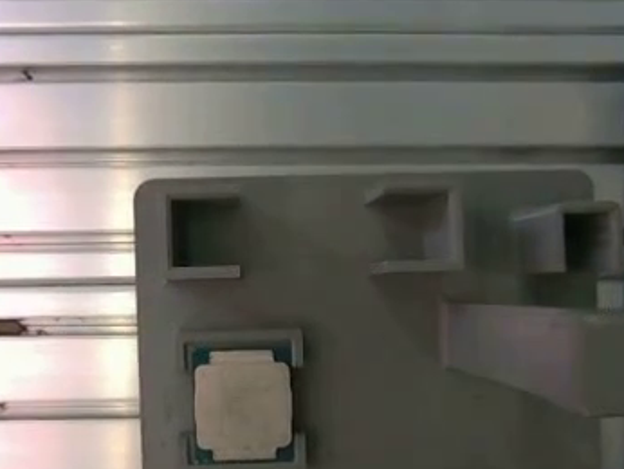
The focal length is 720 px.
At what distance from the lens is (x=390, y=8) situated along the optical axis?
35.4cm

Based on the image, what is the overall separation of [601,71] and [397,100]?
0.101 meters

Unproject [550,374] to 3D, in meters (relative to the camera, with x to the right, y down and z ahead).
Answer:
(0.071, 0.042, 0.220)

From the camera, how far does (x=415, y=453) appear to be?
0.335 m

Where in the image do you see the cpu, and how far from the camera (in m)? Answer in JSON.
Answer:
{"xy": [244, 404], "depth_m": 0.311}

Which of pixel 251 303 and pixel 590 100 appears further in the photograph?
pixel 590 100

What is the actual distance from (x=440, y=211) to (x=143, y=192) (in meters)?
0.134

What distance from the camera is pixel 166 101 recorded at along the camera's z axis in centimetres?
33.7

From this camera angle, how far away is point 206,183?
331mm

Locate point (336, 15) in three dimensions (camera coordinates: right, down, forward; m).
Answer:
(0.011, -0.104, 0.350)

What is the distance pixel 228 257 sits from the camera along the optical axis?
0.329 m

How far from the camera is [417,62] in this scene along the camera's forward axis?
0.354 metres

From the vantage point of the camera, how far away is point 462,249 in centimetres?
30.3

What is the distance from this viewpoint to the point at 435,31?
35.6 centimetres

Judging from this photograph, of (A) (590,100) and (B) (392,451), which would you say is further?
(A) (590,100)

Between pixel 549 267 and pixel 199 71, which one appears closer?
pixel 549 267

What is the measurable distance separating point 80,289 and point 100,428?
0.066 meters

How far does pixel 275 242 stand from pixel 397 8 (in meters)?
0.127
